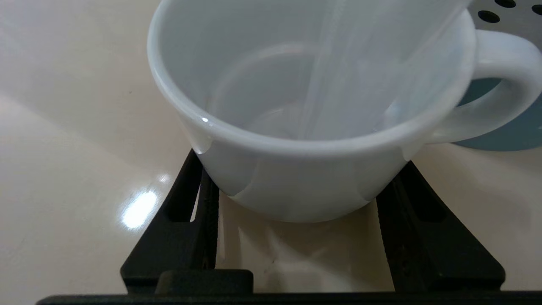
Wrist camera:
Pixel (370, 262) lies at roughly 4.7 inches from the camera.
The cup at (313, 115) is at a depth of 5.6 inches.
The distance between the camera and pixel (103, 195) comes out to 5.6 inches.
As far as I can tell, pixel (37, 64) is 7.5 inches from the camera.
The range from the camera to pixel (485, 187) is 5.3 inches.
Pixel (230, 78) lies at roughly 5.1 inches from the camera.
The camera is separated from pixel (317, 98) by 5.6 inches.
